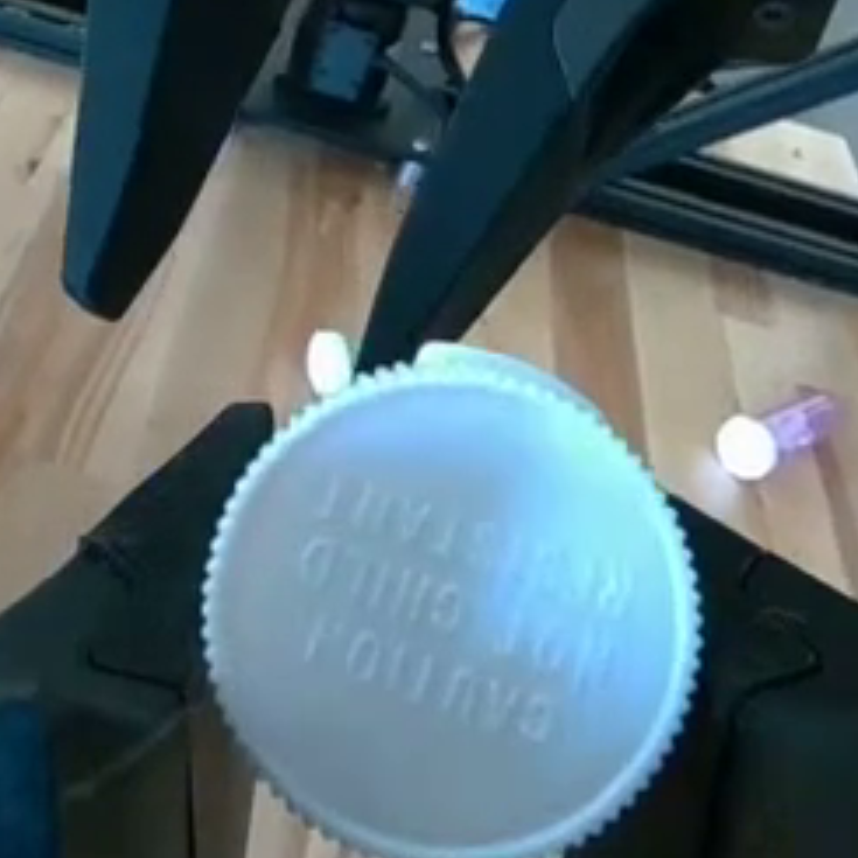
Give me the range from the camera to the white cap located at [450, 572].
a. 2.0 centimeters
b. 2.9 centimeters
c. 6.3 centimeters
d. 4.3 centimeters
c
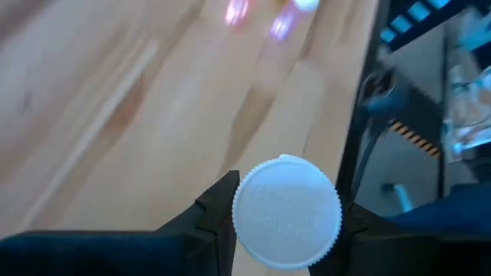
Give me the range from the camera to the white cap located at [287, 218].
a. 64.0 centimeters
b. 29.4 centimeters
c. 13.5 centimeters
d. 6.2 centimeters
d
